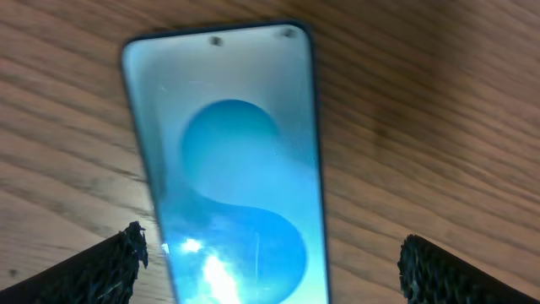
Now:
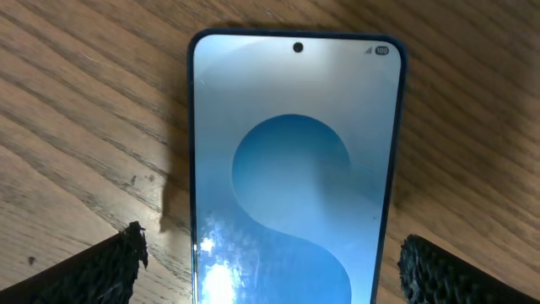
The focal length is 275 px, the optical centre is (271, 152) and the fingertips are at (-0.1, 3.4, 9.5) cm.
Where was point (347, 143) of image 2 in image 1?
[274, 118]
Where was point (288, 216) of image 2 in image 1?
[239, 190]
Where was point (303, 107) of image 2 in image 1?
[230, 92]
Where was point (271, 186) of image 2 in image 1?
[218, 166]
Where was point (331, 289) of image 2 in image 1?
[287, 248]
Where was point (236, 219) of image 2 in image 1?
[194, 200]
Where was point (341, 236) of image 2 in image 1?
[285, 199]
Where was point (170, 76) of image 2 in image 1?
[109, 83]
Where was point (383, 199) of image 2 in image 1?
[315, 162]
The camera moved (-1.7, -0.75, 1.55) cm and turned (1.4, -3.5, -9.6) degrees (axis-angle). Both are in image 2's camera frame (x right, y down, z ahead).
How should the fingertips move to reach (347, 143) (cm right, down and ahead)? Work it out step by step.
Match in image 1: (274, 118)
Lens distortion: small
Without the rotation = (274, 118) rotated by (-1.4, 3.5, 9.6) degrees = (296, 127)
Disparity in x = 296 - 347 = -51 px
Pixels from centre = 296 - 271 = 25 px
Depth = (focal length * move right - pixels from centre * move ahead) / disparity = (275 * (-1.7) - 25 * 1.55) / (-51) = (-467.5 - 38.75) / (-51) = -506.25 / (-51) = 9.9 cm
Right of the camera = (x - centre x) * depth / focal length = (347 - 271) * 9.9 / 275 = 2.7 cm
Down from the camera = (y - centre y) * depth / focal length = (143 - 152) * 9.9 / 275 = -0.3 cm
Offset = (right, down, depth) - fingertips = (2.7, -0.3, 9.9) - (-0.1, 3.4, 9.5) = (2.8, -3.7, 0.4) cm
Is that point where the fingertips would close? no
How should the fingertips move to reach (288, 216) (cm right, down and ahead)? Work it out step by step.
Match in image 1: (239, 190)
Lens distortion: small
Without the rotation = (239, 190) rotated by (-1.4, 3.5, 9.6) degrees = (249, 192)
Disparity in x = 249 - 288 = -39 px
Pixels from centre = 249 - 271 = -22 px
Depth = (focal length * move right - pixels from centre * move ahead) / disparity = (275 * (-1.7) - (-22) * 1.55) / (-39) = (-467.5 - (-34.1)) / (-39) = -433.4 / (-39) = 11.1 cm
Right of the camera = (x - centre x) * depth / focal length = (288 - 271) * 11.1 / 275 = 0.7 cm
Down from the camera = (y - centre y) * depth / focal length = (216 - 152) * 11.1 / 275 = 2.6 cm
Offset = (right, down, depth) - fingertips = (0.7, 2.6, 11.1) - (-0.1, 3.4, 9.5) = (0.8, -0.8, 1.6) cm
Is that point where the fingertips would close? no
